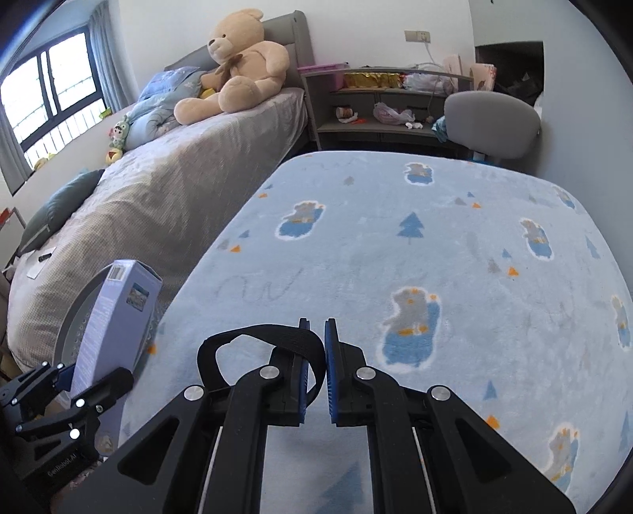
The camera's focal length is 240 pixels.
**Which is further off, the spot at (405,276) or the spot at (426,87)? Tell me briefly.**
Looks like the spot at (426,87).

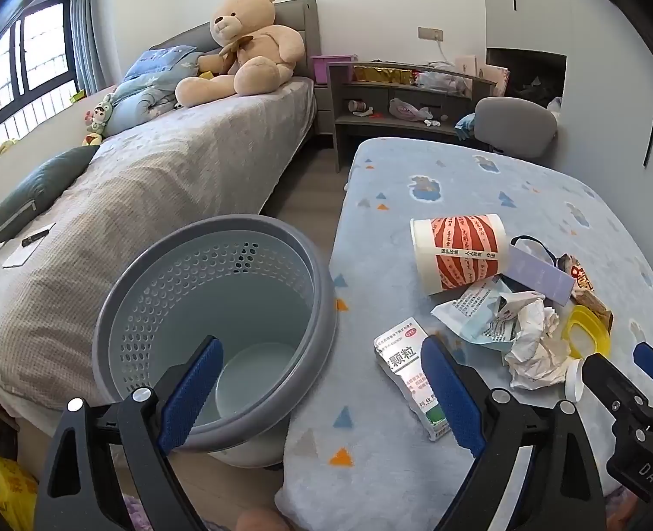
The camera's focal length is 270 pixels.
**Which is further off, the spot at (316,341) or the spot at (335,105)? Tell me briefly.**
Looks like the spot at (335,105).

